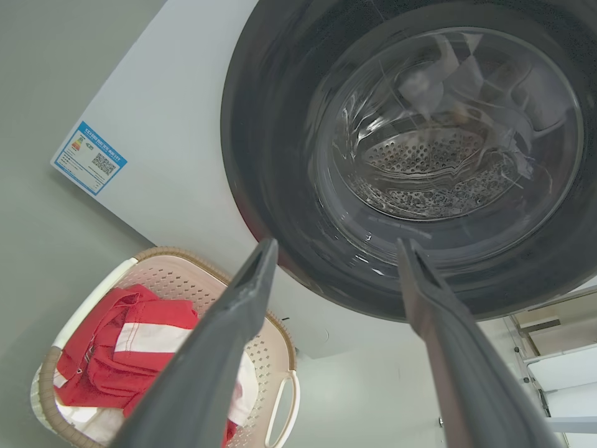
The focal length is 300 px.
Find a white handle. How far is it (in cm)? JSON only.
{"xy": [128, 263], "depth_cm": 36.4}
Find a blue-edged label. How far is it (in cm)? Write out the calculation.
Pixel: (89, 160)
Opposite edges: (67, 141), (110, 180)
Apparent size = sqrt((110 - 67)**2 + (180 - 141)**2) = 58 px
Actual size ~ 7.6 cm
Distance from the camera = focal length * actual size / apparent size = 300 * 7.6 / 58 = 39.3 cm
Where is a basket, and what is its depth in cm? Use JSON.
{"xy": [164, 268], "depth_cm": 42.5}
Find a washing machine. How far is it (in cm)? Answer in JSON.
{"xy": [474, 126], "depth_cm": 34.6}
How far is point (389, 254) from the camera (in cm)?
45.7
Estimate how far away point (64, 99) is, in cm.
49.9
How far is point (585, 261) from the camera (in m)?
0.368
